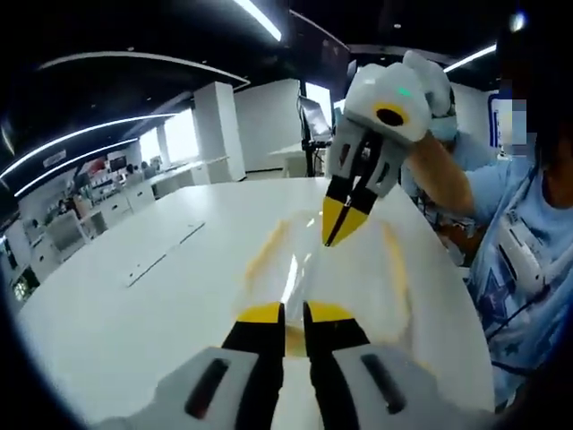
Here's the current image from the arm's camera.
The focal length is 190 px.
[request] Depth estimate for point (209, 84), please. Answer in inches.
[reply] about 130.0 inches
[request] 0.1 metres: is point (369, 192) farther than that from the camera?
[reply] yes
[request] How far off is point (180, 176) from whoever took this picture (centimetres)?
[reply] about 274.7 centimetres
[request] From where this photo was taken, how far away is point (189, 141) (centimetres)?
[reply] about 440.5 centimetres
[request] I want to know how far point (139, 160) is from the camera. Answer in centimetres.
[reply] about 452.4 centimetres
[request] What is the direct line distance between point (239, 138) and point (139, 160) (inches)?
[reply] about 142.4 inches
